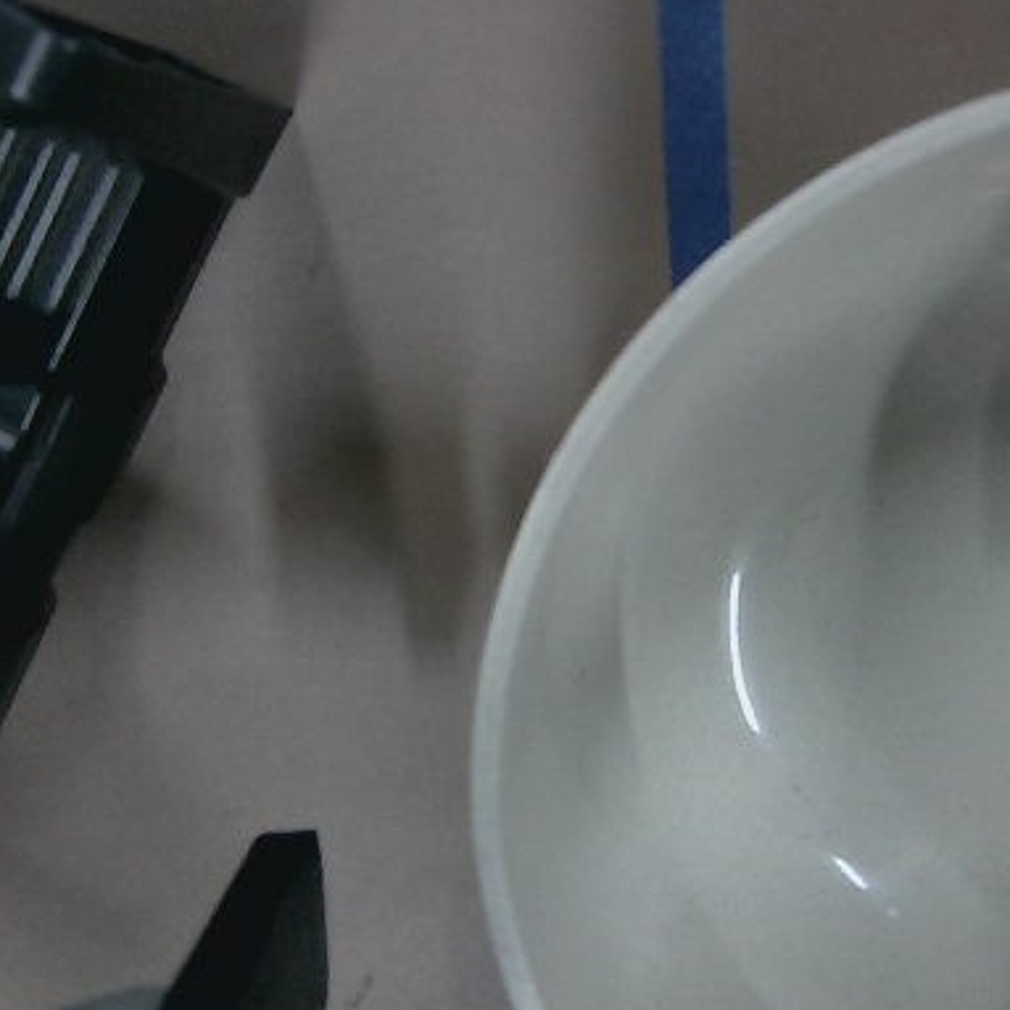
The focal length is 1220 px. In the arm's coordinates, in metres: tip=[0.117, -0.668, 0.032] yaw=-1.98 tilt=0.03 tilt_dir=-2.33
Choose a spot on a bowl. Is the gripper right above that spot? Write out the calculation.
Bowl: at (990, 515)
Where the gripper would land: (674, 773)
Offset right in the picture ≈ 0.053 m
Offset up in the picture ≈ 0.035 m
Picture right, in the arm's axes = (cos(yaw), sin(yaw)) = (cos(-1.98), sin(-1.98)) = (-0.398, -0.917)
Picture up, in the arm's axes = (-sin(yaw), cos(yaw)) = (0.917, -0.398)
Move = offset right × picture right + offset up × picture up = 0.053 × (-0.398, -0.917) + 0.035 × (0.917, -0.398) = (0.011, -0.063) m
Goal = tip + move = (0.117, -0.668) + (0.011, -0.063) = (0.128, -0.731) m
Length of the move = √(0.011² + (-0.063)²) = 0.064 m
Lined up (within 0.02 m)? 0.064 ≥ 0.02, so no
